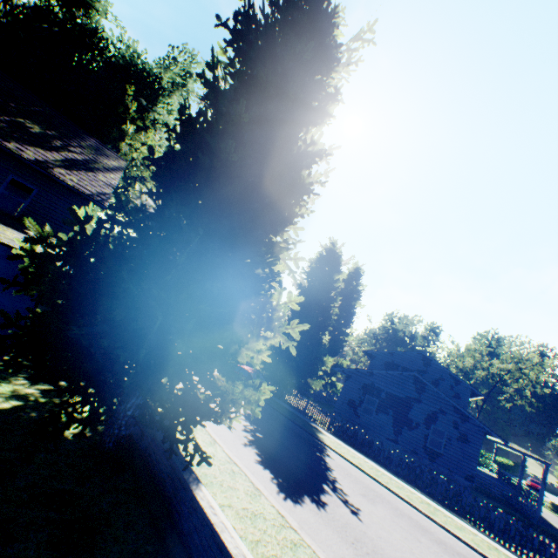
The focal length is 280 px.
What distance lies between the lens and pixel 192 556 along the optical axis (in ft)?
15.7

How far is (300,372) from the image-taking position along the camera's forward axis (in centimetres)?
2389

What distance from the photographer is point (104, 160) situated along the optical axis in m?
17.2

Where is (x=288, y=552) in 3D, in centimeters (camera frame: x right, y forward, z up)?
(20, 595, -583)

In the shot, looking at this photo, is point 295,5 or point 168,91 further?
point 168,91

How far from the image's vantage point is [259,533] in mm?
6152

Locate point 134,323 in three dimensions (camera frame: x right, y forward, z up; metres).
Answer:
(-2.91, 5.63, -0.91)

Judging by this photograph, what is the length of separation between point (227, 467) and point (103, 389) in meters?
4.68

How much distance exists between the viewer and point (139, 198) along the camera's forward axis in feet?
25.8

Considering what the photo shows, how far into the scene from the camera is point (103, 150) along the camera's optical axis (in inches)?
708

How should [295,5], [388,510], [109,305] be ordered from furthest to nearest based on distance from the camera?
[388,510] → [295,5] → [109,305]

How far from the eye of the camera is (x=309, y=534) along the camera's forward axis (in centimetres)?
716

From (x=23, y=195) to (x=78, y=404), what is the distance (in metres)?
21.9

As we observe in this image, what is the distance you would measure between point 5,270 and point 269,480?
1073 centimetres

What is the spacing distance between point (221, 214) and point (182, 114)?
9.63ft

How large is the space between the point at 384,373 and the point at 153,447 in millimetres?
20922

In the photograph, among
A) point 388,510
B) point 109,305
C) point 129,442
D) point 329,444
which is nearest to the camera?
point 109,305

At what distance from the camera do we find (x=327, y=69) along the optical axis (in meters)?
8.64

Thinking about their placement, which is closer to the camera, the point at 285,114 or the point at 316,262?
the point at 285,114

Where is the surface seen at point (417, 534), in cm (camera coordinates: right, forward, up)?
(491, 991, -906)

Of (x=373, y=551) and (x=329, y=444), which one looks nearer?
(x=373, y=551)

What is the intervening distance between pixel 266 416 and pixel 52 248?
1483 cm

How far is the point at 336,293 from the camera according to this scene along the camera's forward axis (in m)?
53.9
